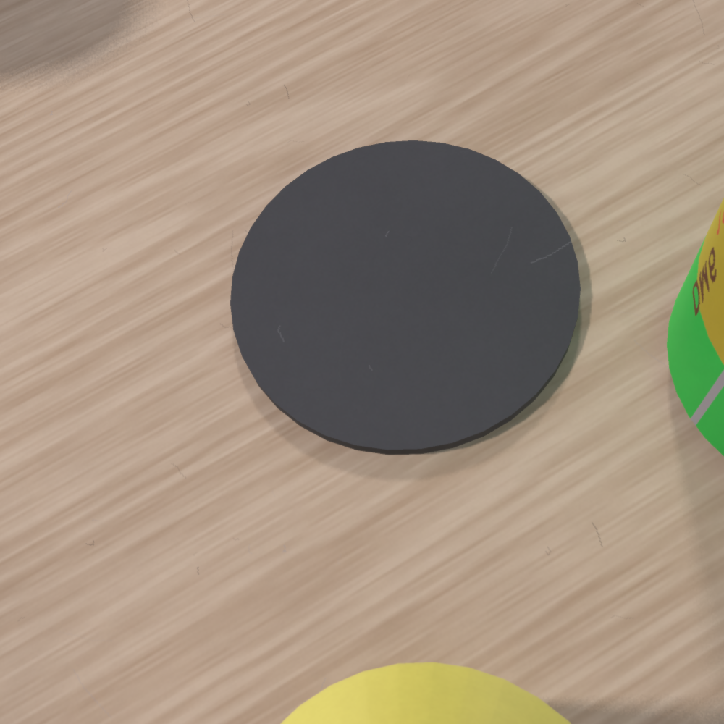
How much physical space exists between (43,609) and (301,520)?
6.3 centimetres

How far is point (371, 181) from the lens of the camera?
0.792 ft

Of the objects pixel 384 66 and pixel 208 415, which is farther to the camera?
pixel 384 66

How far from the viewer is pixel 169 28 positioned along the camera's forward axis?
27.7 cm

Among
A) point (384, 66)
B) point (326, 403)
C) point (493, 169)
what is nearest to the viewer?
point (326, 403)

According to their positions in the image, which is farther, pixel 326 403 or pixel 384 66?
pixel 384 66

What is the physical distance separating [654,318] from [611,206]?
0.112ft

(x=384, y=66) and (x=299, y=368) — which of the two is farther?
(x=384, y=66)

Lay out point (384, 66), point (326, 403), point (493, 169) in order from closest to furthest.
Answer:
point (326, 403) → point (493, 169) → point (384, 66)

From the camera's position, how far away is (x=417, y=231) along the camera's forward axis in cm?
23.4

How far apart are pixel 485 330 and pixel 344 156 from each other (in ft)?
0.215

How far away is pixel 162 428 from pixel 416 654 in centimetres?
8.3

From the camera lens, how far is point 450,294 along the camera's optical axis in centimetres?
22.5

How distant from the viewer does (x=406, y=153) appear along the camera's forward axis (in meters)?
0.244

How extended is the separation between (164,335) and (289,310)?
3.4 cm

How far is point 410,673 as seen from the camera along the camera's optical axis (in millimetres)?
114

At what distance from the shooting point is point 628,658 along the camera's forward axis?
0.190 metres

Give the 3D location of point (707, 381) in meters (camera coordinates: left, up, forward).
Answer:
(-0.073, -0.004, 0.187)

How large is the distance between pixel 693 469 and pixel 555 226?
7.0 cm

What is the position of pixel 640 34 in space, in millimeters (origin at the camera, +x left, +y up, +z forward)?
(-80, 95, 257)

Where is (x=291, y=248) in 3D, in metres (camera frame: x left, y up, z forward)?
(0.019, 0.030, 0.235)

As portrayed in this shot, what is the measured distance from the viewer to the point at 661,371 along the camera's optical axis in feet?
0.707

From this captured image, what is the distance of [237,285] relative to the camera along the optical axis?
233 mm
